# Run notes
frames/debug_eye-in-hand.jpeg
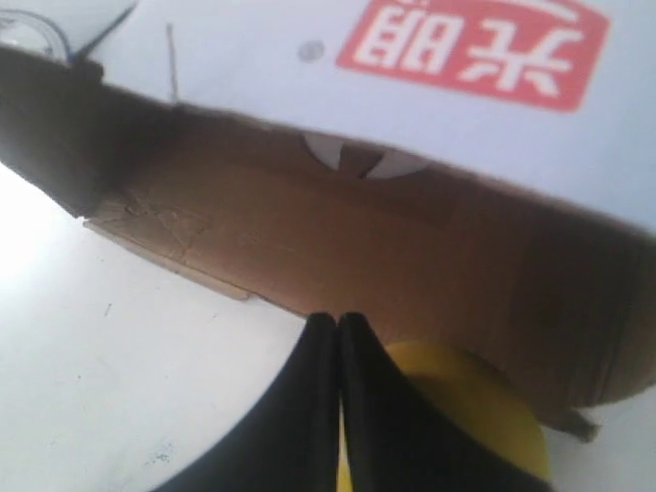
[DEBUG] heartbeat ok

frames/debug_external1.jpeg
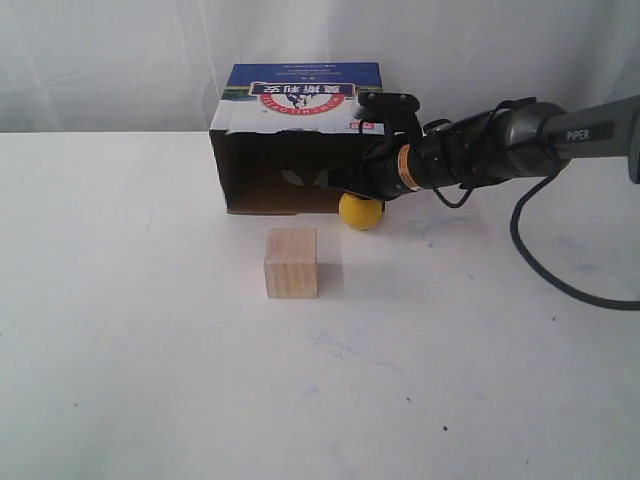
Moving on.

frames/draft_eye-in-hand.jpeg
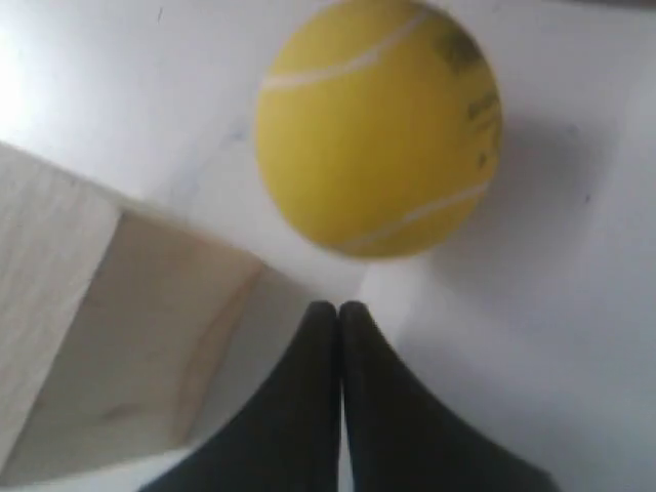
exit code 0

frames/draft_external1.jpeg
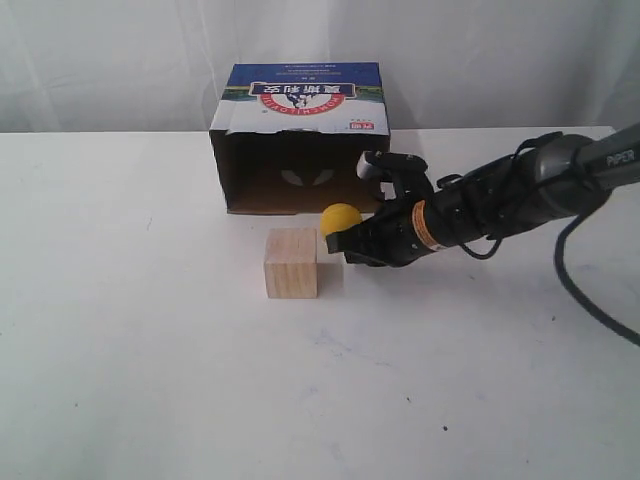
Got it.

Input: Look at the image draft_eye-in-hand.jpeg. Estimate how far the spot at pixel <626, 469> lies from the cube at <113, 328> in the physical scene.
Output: The vector from the cube at <113, 328> to the spot at pixel <626, 469> has a length of 4.8 in.
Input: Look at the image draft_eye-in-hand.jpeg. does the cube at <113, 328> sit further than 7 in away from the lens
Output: No
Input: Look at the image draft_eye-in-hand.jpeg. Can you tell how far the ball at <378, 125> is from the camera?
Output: The camera depth at the ball at <378, 125> is 3.6 in.
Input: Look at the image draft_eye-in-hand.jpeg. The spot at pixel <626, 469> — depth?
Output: By my estimate, the spot at pixel <626, 469> is 4.8 in from the camera.
